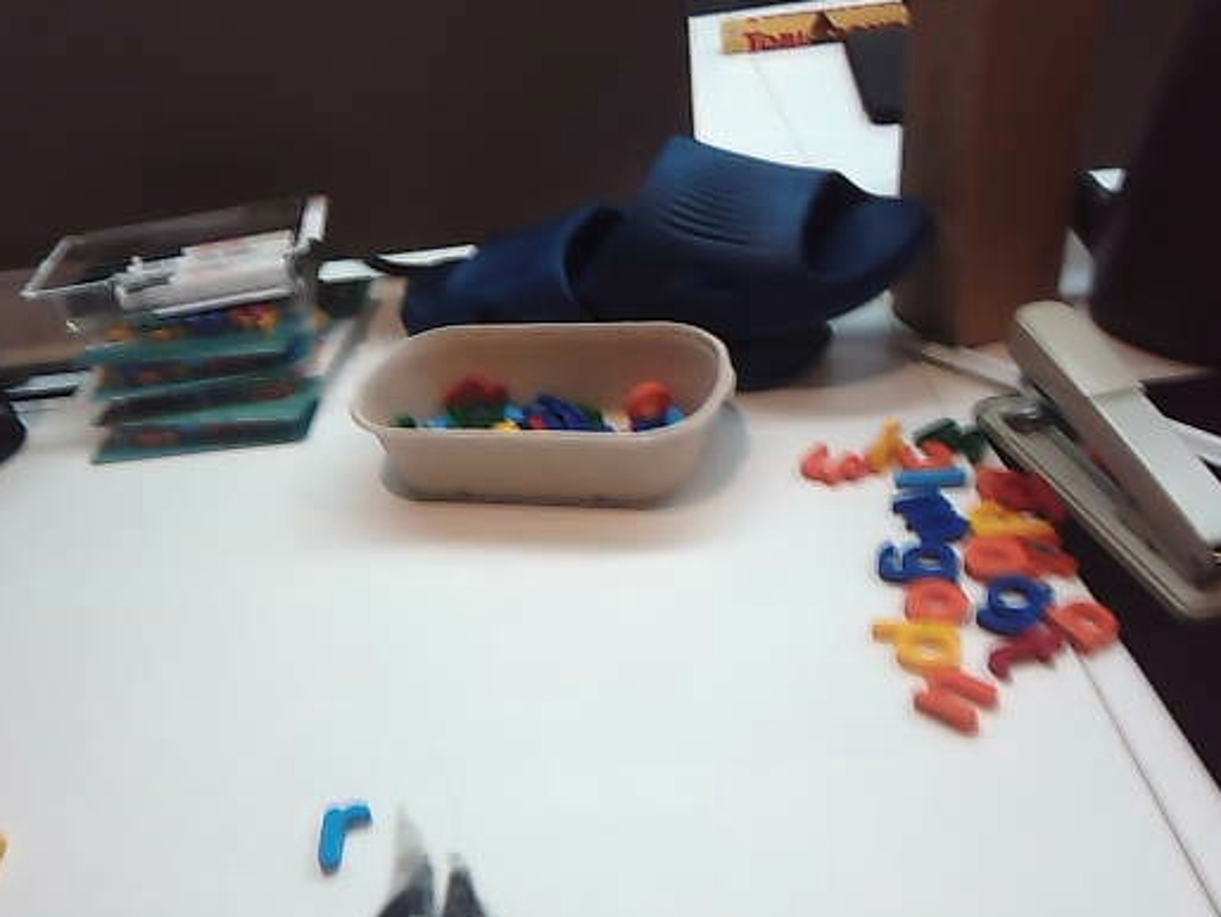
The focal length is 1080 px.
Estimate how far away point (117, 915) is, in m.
0.367
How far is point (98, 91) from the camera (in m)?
0.712
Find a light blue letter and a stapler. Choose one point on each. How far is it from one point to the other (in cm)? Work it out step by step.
Light blue letter: pixel (338, 832), depth ≈ 37.7 cm
Stapler: pixel (1117, 452), depth ≈ 43.8 cm
Gap across the image ≈ 33.1 cm
Depth gap = 43.8 − 37.7 = 6.1 cm
Straight-line distance = √(gap across the image² + depth gap²) = √(33.1² + 6.1²) = 33.7 cm
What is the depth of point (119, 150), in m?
0.734
